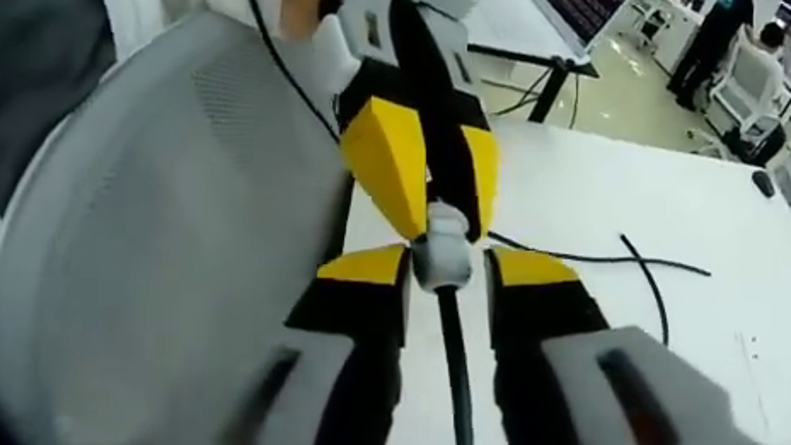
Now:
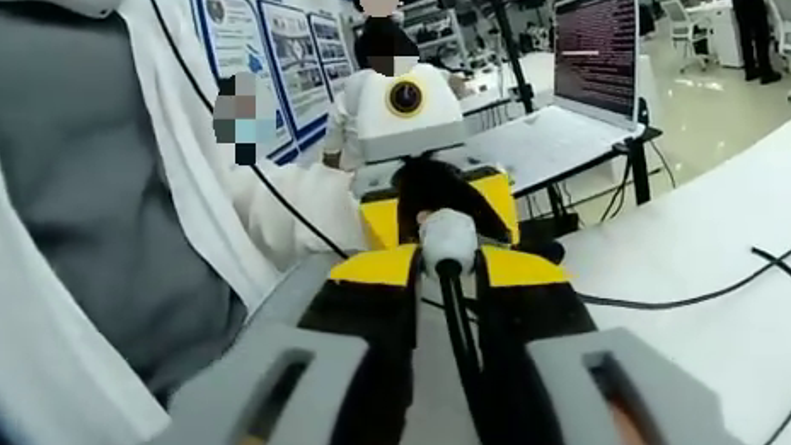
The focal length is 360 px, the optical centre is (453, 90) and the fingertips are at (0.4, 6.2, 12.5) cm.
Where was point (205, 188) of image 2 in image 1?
out of view
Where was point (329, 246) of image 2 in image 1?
[254, 19]
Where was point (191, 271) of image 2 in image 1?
out of view
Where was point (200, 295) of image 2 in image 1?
[69, 17]
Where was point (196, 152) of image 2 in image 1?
out of view
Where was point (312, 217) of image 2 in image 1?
out of view
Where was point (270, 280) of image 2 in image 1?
[156, 25]
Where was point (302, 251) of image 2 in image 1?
[198, 2]
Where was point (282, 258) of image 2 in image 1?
[173, 0]
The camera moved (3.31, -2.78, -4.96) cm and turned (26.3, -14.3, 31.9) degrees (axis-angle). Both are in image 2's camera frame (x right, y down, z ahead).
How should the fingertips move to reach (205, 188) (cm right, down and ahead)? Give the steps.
Same point in image 1: out of view, so can't triangulate
Depth: about 23.9 cm
Right of the camera: about -20.6 cm
Down from the camera: about 8.1 cm
Offset = (right, down, depth) - fingertips = (-20.6, 8.1, 23.9) - (0.4, 6.2, 12.5) = (-21.0, 1.9, 11.4) cm
Between the fingers? no
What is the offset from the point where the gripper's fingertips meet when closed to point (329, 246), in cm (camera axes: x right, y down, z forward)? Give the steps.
Same point in image 1: (254, 19)
Lens distortion: too large to triangulate
Depth: about 29.0 cm
Right of the camera: about -11.1 cm
Down from the camera: about 14.1 cm
Offset = (right, down, depth) - fingertips = (-11.1, 14.1, 29.0) - (0.4, 6.2, 12.5) = (-11.5, 7.9, 16.5) cm
Between the fingers? no
